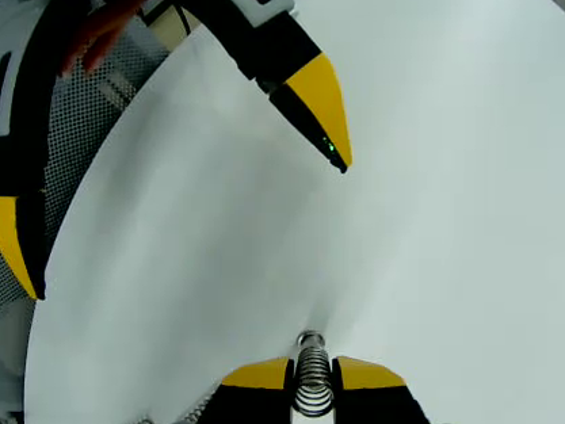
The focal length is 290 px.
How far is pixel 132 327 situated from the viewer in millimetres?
171

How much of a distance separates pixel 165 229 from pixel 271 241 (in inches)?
2.85

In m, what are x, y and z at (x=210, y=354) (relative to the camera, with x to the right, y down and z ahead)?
(-0.049, 0.091, 0.166)

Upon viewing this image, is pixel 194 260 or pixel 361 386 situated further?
pixel 194 260

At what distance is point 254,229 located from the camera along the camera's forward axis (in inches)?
7.00

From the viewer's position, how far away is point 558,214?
0.16 m

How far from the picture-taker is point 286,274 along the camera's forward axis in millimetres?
172

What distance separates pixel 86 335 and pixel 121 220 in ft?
0.32

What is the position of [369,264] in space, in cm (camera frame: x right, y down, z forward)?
(5.4, 3.3, 17.0)

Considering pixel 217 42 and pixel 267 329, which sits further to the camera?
pixel 217 42

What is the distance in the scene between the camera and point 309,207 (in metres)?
0.18

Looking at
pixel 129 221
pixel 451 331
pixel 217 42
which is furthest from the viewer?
pixel 217 42

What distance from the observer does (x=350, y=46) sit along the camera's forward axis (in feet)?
0.65

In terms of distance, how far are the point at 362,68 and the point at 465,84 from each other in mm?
92

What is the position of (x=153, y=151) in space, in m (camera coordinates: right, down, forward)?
(-0.095, -0.045, 0.192)

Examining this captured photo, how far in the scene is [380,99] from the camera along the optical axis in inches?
7.43

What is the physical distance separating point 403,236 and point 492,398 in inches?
6.31

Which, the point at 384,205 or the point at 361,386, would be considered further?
the point at 384,205

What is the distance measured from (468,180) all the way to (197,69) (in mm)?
224

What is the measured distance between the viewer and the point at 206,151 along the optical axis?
18.9 centimetres

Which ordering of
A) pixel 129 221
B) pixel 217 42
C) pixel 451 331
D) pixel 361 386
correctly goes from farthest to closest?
pixel 217 42, pixel 129 221, pixel 451 331, pixel 361 386

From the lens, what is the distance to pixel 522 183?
0.562 feet

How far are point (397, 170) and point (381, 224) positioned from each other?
0.129 feet
